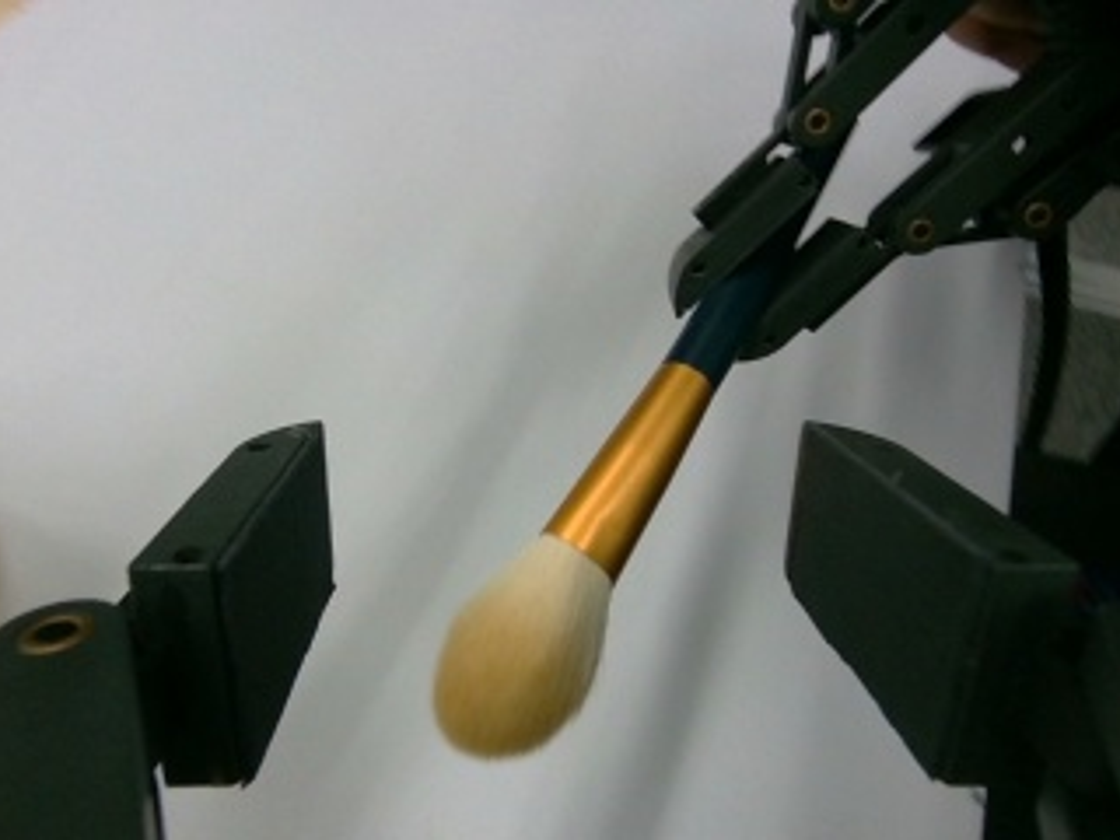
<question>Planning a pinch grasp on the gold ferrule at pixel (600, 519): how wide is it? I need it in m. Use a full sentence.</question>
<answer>The physical width of the gold ferrule at pixel (600, 519) comes out to 0.013 meters.</answer>
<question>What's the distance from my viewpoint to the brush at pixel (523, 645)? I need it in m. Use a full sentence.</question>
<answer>The brush at pixel (523, 645) lies at roughly 0.117 meters from the camera.</answer>
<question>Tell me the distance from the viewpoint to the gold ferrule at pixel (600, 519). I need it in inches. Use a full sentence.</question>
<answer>The range from the camera to the gold ferrule at pixel (600, 519) is 5.1 inches.</answer>
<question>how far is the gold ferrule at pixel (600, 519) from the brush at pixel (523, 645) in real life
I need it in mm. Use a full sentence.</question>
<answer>The direct distance between the brush at pixel (523, 645) and the gold ferrule at pixel (600, 519) works out to 26 millimeters.</answer>
